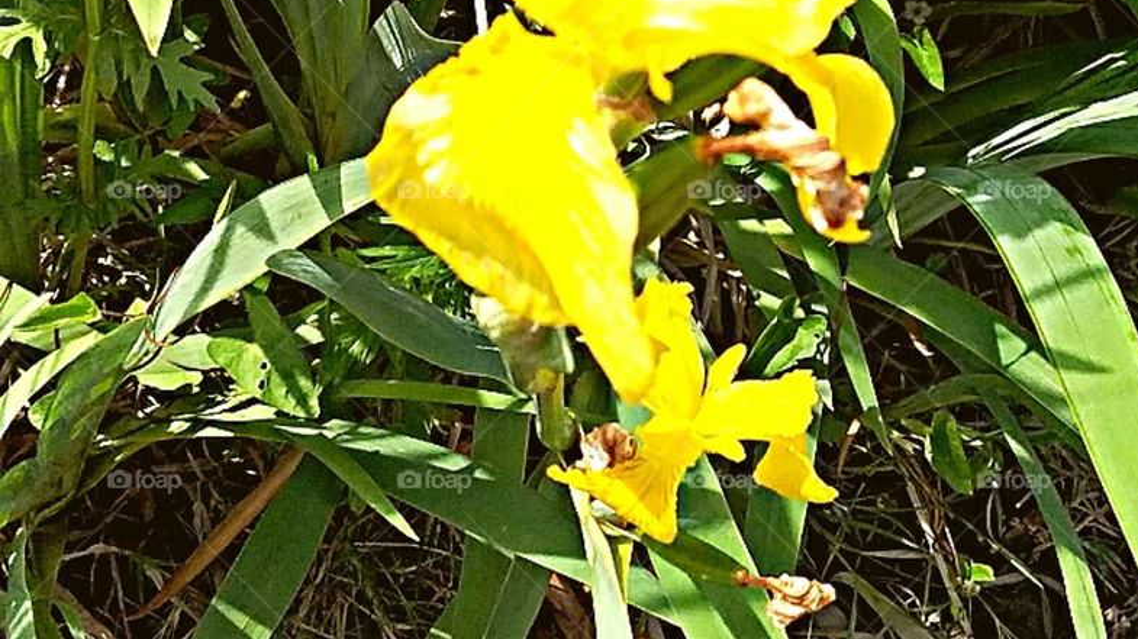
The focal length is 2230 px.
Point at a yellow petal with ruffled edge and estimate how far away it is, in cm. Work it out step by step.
Location: (521, 190)
Edges: (442, 63), (645, 390)
Size in pixels = √((645 − 442)² + (390 − 63)²) = 385 px
Actual size ≈ 7.8 cm
Depth = focal length × actual size ÷ size in pixels = 2230 × 7.8 ÷ 385 = 45.2 cm
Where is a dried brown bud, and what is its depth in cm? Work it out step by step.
Location: (792, 154)
Edges: (728, 96), (860, 218)
Size in pixels = √((860 − 728)² + (218 − 96)²) = 180 px
Actual size ≈ 4.0 cm
Depth = focal length × actual size ÷ size in pixels = 2230 × 4.0 ÷ 180 = 49.6 cm
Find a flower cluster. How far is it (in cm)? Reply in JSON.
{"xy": [618, 22], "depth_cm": 47.7}
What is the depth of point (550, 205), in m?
0.45
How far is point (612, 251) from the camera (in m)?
0.45
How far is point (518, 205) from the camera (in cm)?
44.8
